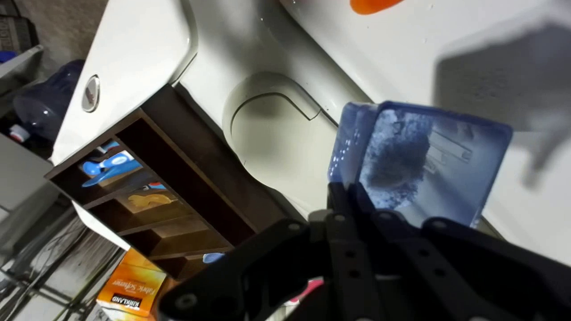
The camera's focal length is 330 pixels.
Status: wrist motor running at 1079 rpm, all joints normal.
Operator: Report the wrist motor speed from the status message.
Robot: 1079 rpm
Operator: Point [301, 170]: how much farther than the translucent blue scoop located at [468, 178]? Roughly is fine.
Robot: 20 centimetres
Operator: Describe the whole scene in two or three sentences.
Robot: A black gripper holds a translucent bluish plastic scoop with some powdery material in it, above a white appliance. Beside the appliance is a dark wooden organizer with several compartments holding small items. An orange box stands near the organizer, and the area behind it is cluttered.
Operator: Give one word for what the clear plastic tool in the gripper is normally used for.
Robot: Scooping
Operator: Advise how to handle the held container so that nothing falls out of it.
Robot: Keep it level and move slowly.
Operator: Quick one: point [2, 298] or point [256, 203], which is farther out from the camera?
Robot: point [2, 298]
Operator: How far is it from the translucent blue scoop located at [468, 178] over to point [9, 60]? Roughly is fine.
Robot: 217 centimetres
